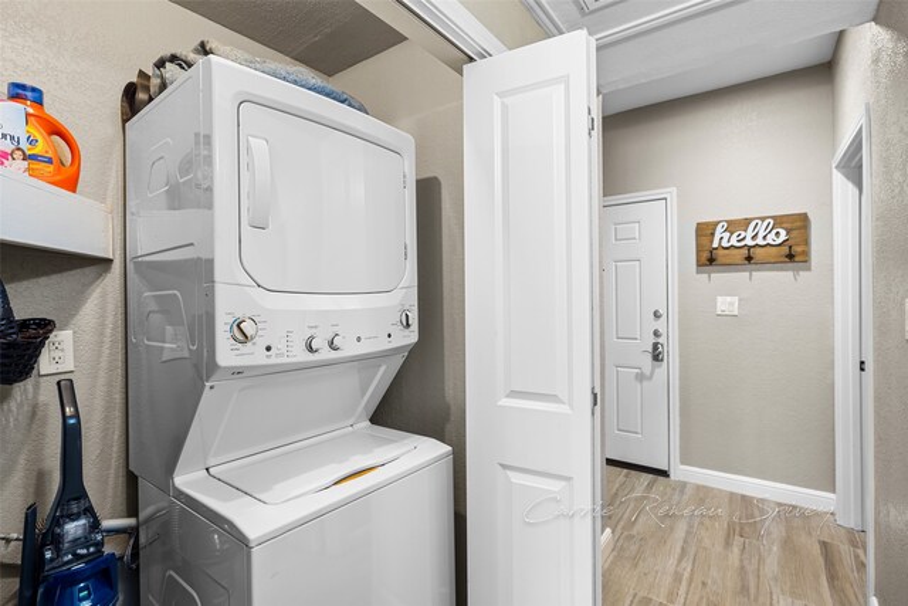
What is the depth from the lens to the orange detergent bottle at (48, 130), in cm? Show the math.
Edges: (32, 85), (61, 188)
Actual size parallel to the image plane ≈ 27.0 cm
Size in pixels = √((61 − 32)² + (188 − 85)²) = 107 px
Focal length ≈ 460 px
Depth = focal length × actual size / size in pixels = 460 × 27.0 / 107 = 116.1 cm
